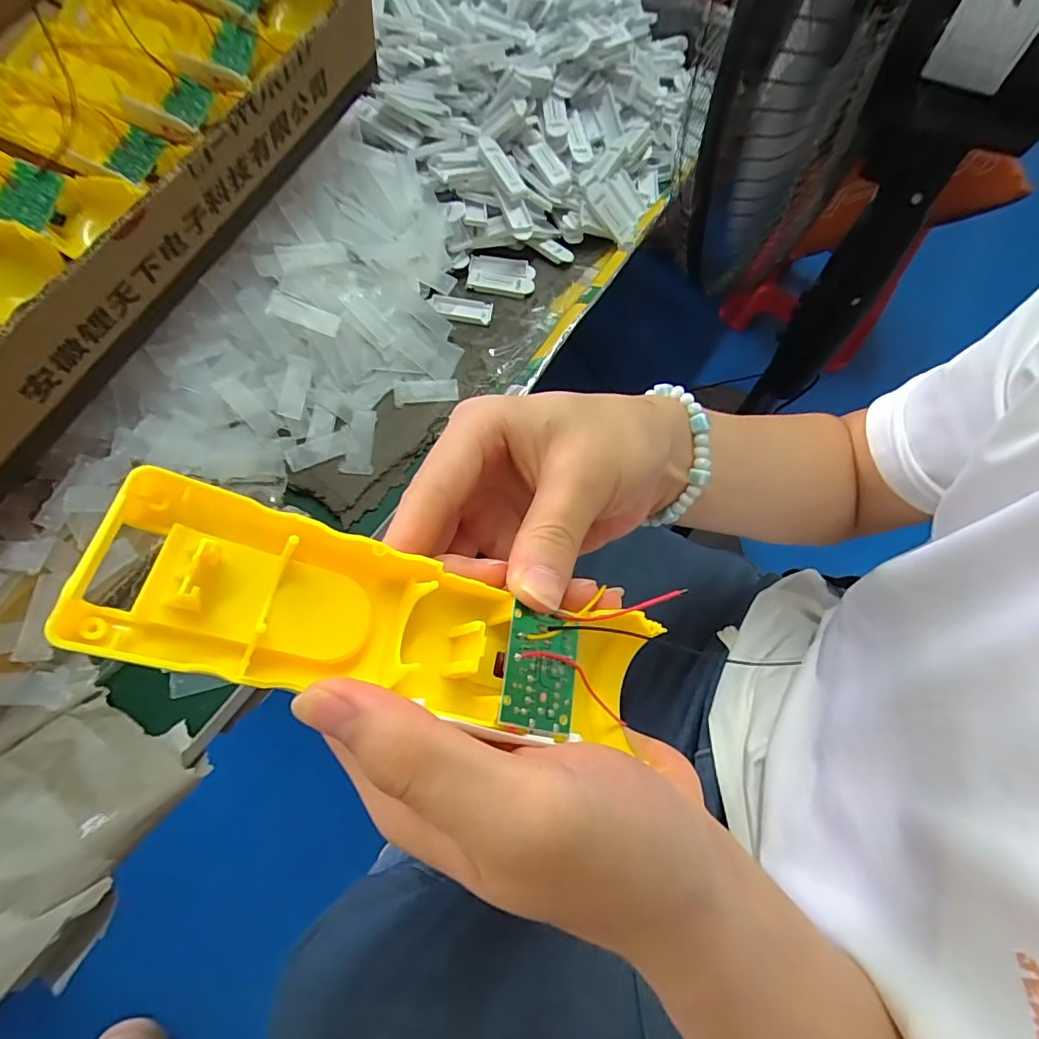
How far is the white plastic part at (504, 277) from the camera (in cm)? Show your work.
Edge pixels: (467, 272), (534, 280)
Actual span: about 5.8 cm
Span in pixels = sqrt((534 - 467)^2 + (280 - 272)^2) = 67 px
Focal length: about 520 px
Depth = focal length * actual span / span in pixels = 520 * 5.8 / 67 = 45.0 cm
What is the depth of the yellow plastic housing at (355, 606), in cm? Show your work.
Edge pixels: (85, 551), (629, 668)
Actual span: about 15.7 cm
Span in pixels = sqrt((629 - 85)^2 + (668 - 551)^2) = 556 px
Depth = focal length * actual span / span in pixels = 520 * 15.7 / 556 = 14.7 cm
